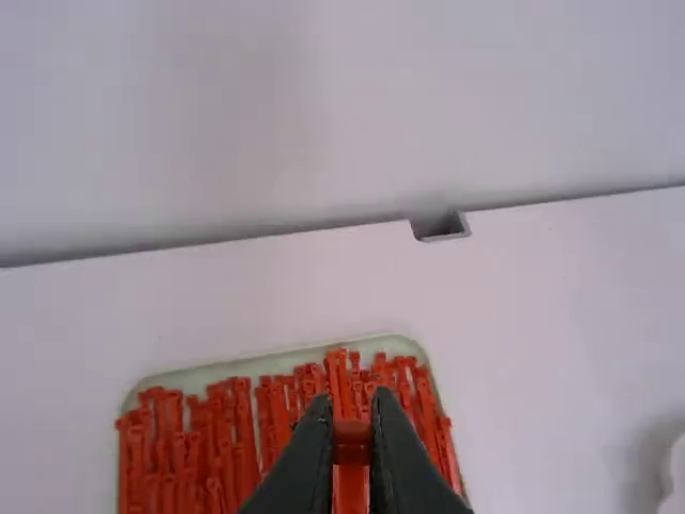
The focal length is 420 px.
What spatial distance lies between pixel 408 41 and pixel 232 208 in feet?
0.733

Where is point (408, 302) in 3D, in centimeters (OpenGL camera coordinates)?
(5.6, -4.1, -41.7)

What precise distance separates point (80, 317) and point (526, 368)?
0.414 metres

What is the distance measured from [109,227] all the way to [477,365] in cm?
37.4

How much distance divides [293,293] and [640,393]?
0.351 metres

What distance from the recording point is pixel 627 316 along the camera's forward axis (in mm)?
440

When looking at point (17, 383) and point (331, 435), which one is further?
point (17, 383)

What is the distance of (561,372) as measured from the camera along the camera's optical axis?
0.402 meters

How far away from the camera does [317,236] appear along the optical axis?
0.441 m

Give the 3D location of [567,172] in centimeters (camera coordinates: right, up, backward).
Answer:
(25.3, 10.3, -48.7)

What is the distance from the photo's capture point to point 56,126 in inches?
11.48

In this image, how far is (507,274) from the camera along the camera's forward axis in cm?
44.7

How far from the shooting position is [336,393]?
35.4 centimetres

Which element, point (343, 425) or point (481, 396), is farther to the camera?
point (481, 396)

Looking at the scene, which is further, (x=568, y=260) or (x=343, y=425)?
(x=568, y=260)

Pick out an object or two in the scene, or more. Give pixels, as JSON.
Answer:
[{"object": "single red cable tie", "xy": [352, 485]}]

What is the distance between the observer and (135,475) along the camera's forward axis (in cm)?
30.8

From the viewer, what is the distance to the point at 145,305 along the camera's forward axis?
382 millimetres
